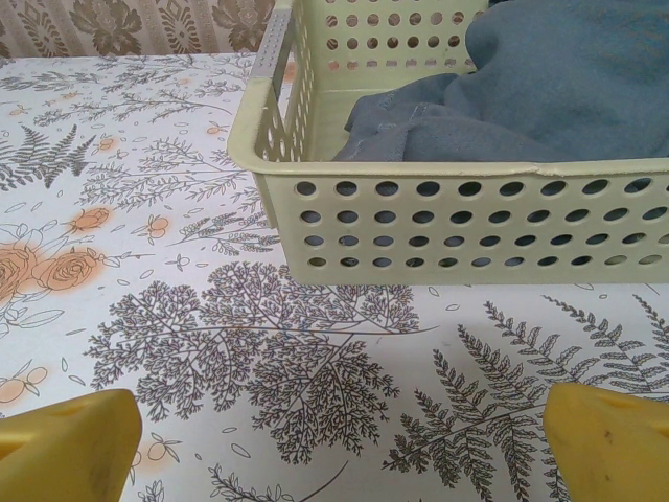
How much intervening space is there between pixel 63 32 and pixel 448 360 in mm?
479

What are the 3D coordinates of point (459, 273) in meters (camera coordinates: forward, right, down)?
(0.194, 0.058, 0.011)

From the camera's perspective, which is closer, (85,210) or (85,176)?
(85,210)

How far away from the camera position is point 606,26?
7.08 inches

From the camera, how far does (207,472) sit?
0.153 metres

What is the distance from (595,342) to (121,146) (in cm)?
31.7

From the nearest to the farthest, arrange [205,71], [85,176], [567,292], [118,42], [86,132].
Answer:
[567,292], [85,176], [86,132], [205,71], [118,42]

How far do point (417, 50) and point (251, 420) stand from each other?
271 millimetres

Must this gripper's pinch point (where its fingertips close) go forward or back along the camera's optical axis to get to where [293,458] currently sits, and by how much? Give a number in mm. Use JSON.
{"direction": "forward", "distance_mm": 62}

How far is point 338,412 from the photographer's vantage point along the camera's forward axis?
0.166 metres

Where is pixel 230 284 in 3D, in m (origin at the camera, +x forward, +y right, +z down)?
(0.210, -0.055, 0.018)

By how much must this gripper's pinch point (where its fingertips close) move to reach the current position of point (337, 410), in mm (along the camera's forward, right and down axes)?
(73, -1, 30)

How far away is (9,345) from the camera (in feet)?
0.630

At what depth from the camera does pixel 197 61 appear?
381 mm

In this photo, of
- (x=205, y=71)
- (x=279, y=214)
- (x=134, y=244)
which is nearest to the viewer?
(x=279, y=214)

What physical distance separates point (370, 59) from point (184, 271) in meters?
0.207

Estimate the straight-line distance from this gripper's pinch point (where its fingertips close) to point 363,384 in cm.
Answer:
8.3

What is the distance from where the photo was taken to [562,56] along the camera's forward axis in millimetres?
181

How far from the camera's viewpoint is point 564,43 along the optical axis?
182 millimetres

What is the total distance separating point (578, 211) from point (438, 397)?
0.093 metres

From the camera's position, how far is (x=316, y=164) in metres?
0.143

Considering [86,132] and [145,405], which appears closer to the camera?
[145,405]

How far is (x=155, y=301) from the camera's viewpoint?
8.09 inches

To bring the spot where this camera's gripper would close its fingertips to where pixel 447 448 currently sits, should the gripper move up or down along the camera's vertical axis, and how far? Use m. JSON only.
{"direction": "down", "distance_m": 0.040}

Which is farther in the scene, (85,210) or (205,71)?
(205,71)

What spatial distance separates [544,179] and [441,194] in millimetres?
35

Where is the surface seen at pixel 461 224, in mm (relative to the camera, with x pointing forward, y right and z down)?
(165, 50, -11)
